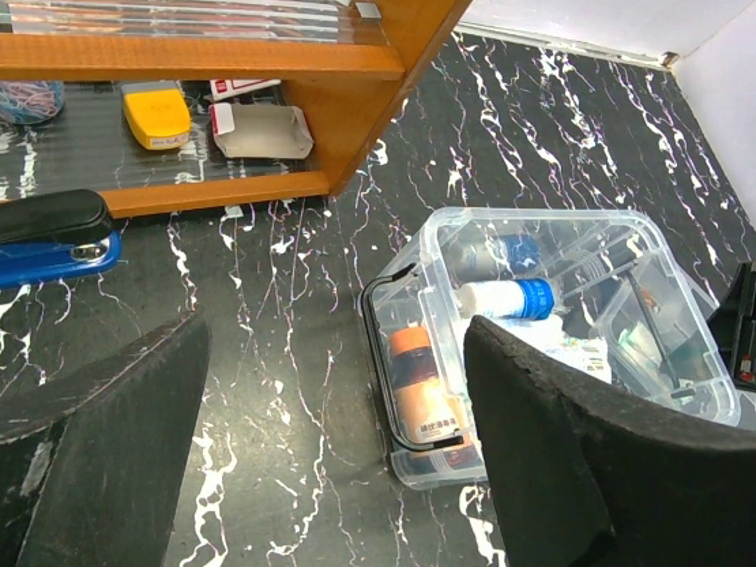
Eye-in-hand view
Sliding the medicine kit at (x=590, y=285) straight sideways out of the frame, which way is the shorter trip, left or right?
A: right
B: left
A

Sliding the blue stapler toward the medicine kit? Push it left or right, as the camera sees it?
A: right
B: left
A

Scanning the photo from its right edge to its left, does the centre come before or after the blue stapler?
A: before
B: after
A

